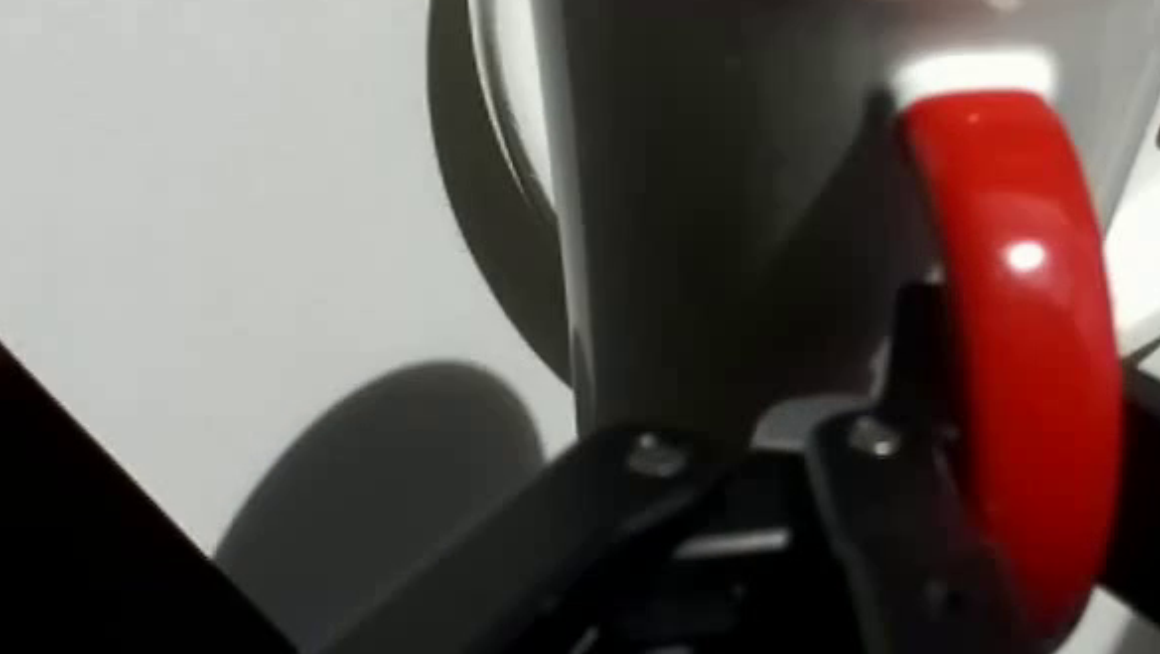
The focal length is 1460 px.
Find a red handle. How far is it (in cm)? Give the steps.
Position in the image: (1041, 408)
Endpoints: (959, 371), (1115, 344)
Apparent size = sqrt((1115 - 959)^2 + (371 - 344)^2) = 158 px
True size ≈ 1.4 cm
Distance from the camera = focal length * true size / apparent size = 1460 * 1.4 / 158 = 12.9 cm
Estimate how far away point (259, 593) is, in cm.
37.5
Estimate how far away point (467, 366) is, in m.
0.36
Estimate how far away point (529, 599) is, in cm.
10.5
